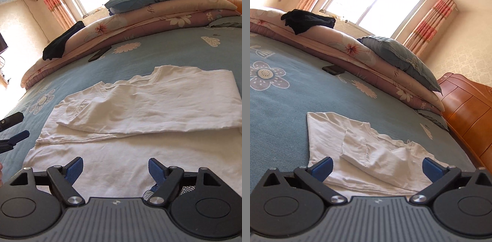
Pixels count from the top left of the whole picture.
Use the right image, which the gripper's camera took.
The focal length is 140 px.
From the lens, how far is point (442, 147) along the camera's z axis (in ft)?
2.14

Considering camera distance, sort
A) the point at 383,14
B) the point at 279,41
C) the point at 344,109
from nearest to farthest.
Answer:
1. the point at 344,109
2. the point at 279,41
3. the point at 383,14

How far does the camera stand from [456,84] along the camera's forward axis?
4.469 ft

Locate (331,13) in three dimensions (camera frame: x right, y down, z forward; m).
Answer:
(-0.695, -1.810, 1.759)

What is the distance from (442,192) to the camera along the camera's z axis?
60 mm

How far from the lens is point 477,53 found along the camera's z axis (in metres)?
1.25

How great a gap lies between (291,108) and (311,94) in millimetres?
102

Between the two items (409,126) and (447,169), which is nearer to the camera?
(447,169)

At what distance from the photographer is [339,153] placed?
243 mm

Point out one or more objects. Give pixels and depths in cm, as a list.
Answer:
- bed sheet (277, 111): 22.7 cm
- plain black garment (305, 20): 53.2 cm

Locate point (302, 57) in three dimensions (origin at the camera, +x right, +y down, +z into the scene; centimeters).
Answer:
(-33.2, -30.4, 56.1)

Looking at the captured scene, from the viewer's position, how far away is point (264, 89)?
24.7 cm

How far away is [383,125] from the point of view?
0.46 meters

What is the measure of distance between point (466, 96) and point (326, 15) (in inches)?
93.21

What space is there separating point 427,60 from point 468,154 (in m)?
1.96

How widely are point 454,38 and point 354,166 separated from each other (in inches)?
100.31

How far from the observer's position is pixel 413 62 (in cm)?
84.3

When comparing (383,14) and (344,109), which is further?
(383,14)
